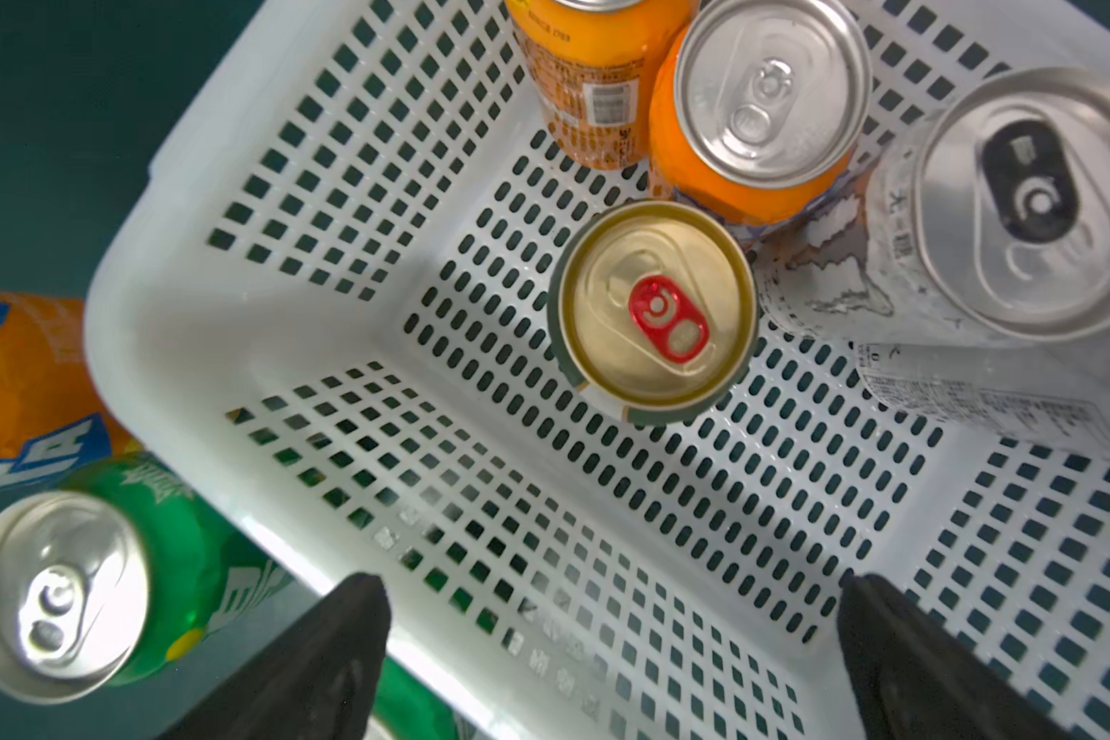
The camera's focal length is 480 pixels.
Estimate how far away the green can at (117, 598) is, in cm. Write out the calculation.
Actual span ~ 5.8 cm
Edge pixels: (44, 492), (164, 666)
Span in the image = sqrt((164 - 44)**2 + (666 - 492)**2) = 211 px
Depth = focal length * actual span / span in the image = 480 * 5.8 / 211 = 13.2 cm
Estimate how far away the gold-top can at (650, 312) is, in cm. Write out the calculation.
Actual span ~ 5.8 cm
Edge pixels: (549, 324), (756, 301)
Span in the image = sqrt((756 - 549)**2 + (324 - 301)**2) = 208 px
Depth = focal length * actual span / span in the image = 480 * 5.8 / 208 = 13.4 cm
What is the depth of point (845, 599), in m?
0.095
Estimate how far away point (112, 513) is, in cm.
13.7
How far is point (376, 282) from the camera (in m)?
0.236
